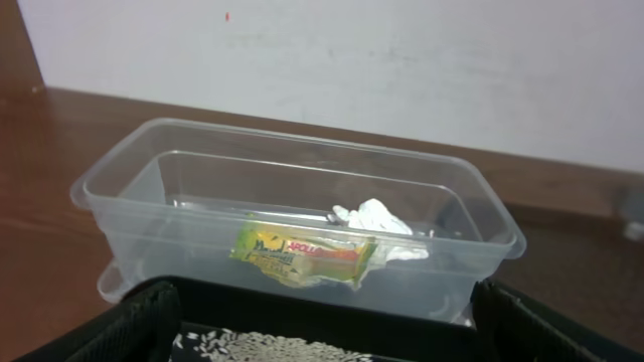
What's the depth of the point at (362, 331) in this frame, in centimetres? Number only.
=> 24.5
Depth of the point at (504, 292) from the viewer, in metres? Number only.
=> 0.082
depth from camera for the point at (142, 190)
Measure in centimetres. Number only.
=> 29.4
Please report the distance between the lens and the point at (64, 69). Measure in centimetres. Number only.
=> 60.0
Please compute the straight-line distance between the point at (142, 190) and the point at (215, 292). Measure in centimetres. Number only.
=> 12.7
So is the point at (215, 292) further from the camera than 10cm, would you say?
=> yes
